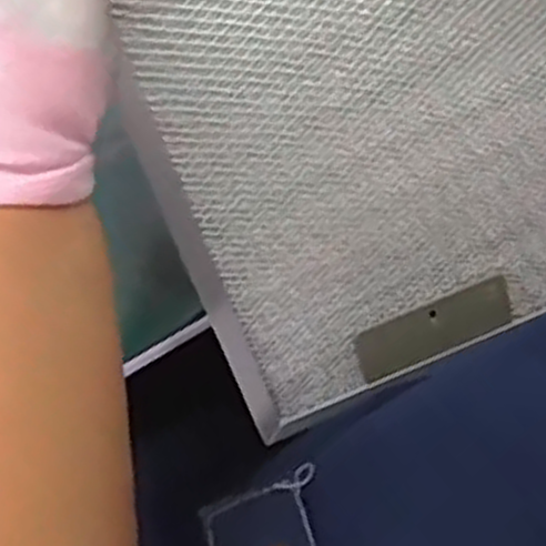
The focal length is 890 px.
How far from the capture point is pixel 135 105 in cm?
33.7

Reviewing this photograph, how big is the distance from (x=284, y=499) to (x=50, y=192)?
0.116 meters

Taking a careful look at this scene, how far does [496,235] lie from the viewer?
0.440 m

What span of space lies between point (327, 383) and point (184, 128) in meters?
0.176

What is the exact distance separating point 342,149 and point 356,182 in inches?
0.80

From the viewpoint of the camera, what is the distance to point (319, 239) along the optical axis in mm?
410

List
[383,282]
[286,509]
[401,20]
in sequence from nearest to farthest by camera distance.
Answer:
[286,509] → [401,20] → [383,282]

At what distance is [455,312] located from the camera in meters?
0.458

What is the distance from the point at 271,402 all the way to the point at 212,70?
0.188 meters

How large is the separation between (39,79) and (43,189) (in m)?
0.034

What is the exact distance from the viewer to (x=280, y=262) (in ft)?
1.346

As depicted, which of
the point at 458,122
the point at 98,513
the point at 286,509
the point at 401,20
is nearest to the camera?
the point at 286,509

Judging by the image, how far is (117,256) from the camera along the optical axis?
0.425 m

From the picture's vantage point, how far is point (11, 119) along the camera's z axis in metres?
0.264

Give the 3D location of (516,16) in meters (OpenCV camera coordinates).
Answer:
(0.103, -0.109, 0.361)

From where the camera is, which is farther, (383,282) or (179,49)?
(383,282)

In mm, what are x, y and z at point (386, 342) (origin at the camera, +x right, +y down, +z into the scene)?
(59, 35, 461)

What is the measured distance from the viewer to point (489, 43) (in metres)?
0.368

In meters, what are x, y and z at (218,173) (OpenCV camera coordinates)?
(-0.022, -0.041, 0.369)

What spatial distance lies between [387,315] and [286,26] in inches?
6.74

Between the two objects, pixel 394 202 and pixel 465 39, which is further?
pixel 394 202

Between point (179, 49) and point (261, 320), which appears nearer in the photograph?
point (179, 49)

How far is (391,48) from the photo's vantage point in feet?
1.177
